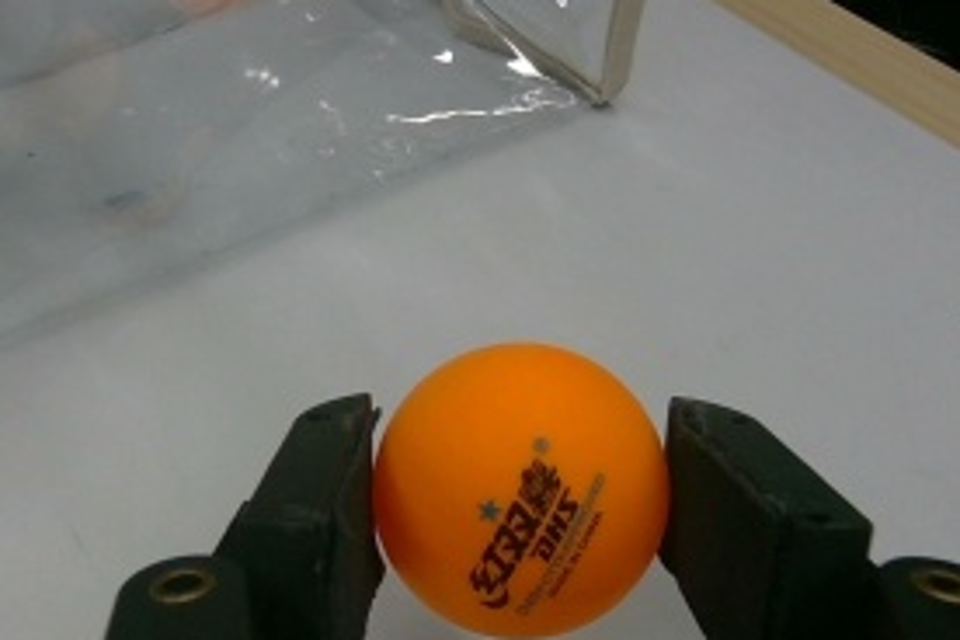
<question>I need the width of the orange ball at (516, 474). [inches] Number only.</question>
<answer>1.3</answer>
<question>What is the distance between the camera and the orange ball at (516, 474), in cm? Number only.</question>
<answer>7.2</answer>
